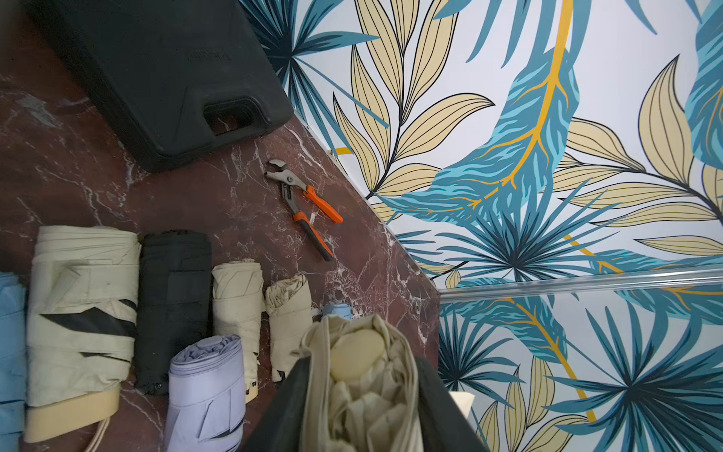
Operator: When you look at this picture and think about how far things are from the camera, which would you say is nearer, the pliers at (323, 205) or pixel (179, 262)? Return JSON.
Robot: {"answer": "pixel (179, 262)"}
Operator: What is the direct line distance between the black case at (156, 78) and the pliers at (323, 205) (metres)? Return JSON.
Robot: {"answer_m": 0.31}
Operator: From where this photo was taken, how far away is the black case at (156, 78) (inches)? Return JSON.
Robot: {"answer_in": 11}
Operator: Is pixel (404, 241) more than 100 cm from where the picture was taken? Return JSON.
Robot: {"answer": false}
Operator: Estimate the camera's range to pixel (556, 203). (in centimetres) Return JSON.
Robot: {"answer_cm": 60}
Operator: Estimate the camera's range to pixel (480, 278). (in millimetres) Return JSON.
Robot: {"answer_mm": 890}
